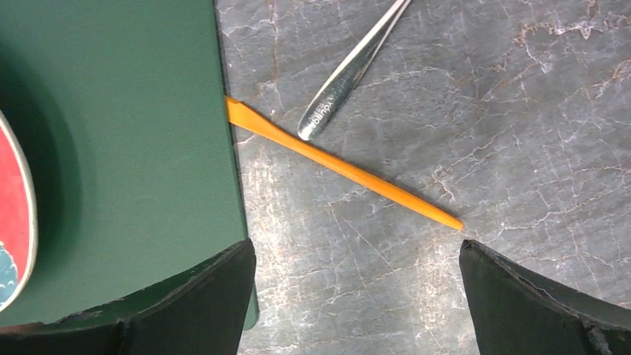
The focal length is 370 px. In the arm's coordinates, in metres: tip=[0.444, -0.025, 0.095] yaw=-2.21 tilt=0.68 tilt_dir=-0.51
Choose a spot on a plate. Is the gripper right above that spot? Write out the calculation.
Plate: pixel (19, 218)
Where the gripper would land: (373, 204)
Gap right in the picture ≈ -0.233 m
Gap up in the picture ≈ -0.010 m
Picture right, in the arm's axes = (cos(yaw), sin(yaw)) = (cos(-2.21), sin(-2.21)) = (-0.597, -0.803)
Picture up, in the arm's axes = (-sin(yaw), cos(yaw)) = (0.803, -0.597)
Move = gap right × picture right + gap up × picture up = -0.233 × (-0.597, -0.803) + (-0.010) × (0.803, -0.597) = (0.131, 0.193) m
Target = tip + move = (0.444, -0.025) + (0.131, 0.193) = (0.575, 0.168) m
Distance to move = √(0.131² + 0.193²) = 0.233 m
Lined up (within 0.02 m)? 0.233 ≥ 0.02, so no
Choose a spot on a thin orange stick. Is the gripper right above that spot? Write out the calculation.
Thin orange stick: pixel (245, 119)
Where the gripper would land: (373, 204)
Gap right in the picture ≈ -0.077 m
Gap up in the picture ≈ 0.052 m
Picture right, in the arm's axes = (cos(yaw), sin(yaw)) = (cos(-2.21), sin(-2.21)) = (-0.597, -0.803)
Picture up, in the arm's axes = (-sin(yaw), cos(yaw)) = (0.803, -0.597)
Move = gap right × picture right + gap up × picture up = -0.077 × (-0.597, -0.803) + 0.052 × (0.803, -0.597) = (0.088, 0.031) m
Target = tip + move = (0.444, -0.025) + (0.088, 0.031) = (0.532, 0.006) m
Distance to move = √(0.088² + 0.031²) = 0.093 m
Lined up (within 0.02 m)? 0.093 ≥ 0.02, so no
